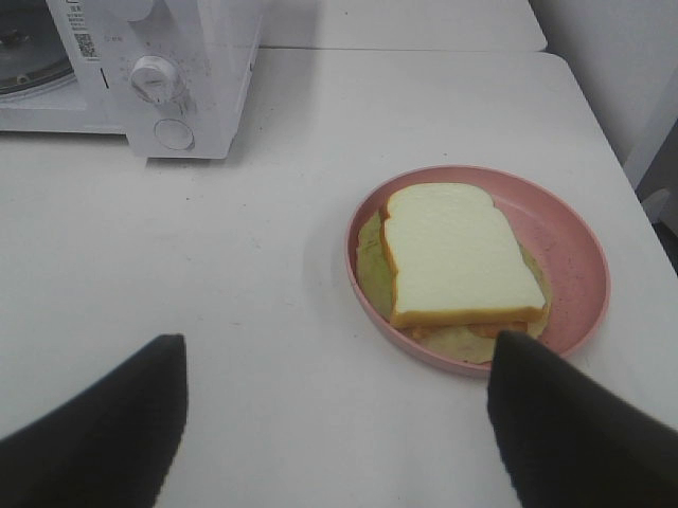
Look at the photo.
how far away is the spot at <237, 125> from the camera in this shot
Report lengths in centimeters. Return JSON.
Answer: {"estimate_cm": 56.2}
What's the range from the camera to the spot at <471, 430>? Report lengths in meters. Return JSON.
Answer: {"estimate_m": 0.356}
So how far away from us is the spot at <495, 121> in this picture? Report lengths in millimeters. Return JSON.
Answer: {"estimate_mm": 594}
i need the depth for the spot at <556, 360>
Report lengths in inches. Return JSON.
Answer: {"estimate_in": 4.0}
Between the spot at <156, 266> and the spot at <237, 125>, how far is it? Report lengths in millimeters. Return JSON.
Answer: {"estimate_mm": 186}
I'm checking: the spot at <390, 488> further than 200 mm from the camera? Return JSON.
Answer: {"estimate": true}
